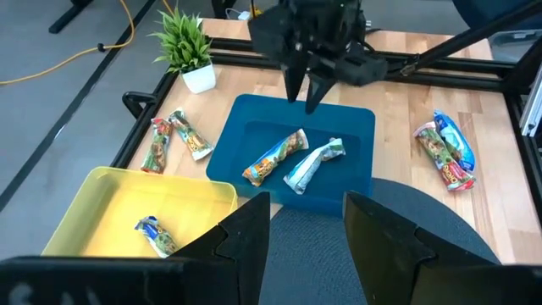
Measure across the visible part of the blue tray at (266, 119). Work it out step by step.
Physical span ≈ 19.3 cm
Edge pixels: (285, 205), (298, 100)
Apparent span = sqrt((298 - 285)^2 + (205 - 100)^2) = 106 px
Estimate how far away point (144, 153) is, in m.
0.541
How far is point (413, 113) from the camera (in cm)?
55.3
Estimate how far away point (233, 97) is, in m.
0.609
